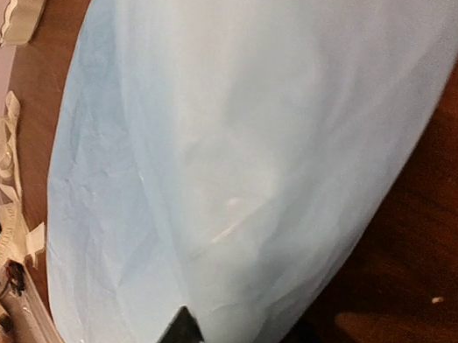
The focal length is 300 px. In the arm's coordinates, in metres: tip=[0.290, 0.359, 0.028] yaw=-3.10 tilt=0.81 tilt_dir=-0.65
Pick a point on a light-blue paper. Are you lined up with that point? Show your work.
Light-blue paper: at (252, 94)
Going straight down, the gripper lands at: (237, 319)
Gap right in the picture ≈ 0.008 m
Gap up in the picture ≈ 0.075 m
Picture right, in the arm's axes = (cos(yaw), sin(yaw)) = (cos(-3.10), sin(-3.10)) = (-0.999, -0.042)
Picture up, in the arm's axes = (-sin(yaw), cos(yaw)) = (0.042, -0.999)
Move = gap right × picture right + gap up × picture up = 0.008 × (-0.999, -0.042) + 0.075 × (0.042, -0.999) = (-0.005, -0.075) m
Target = tip + move = (0.290, 0.359) + (-0.005, -0.075) = (0.285, 0.284) m
Distance to move = √((-0.005)² + (-0.075)²) = 0.075 m
Lined up (within 0.02 m)? 0.075 ≥ 0.02, so no
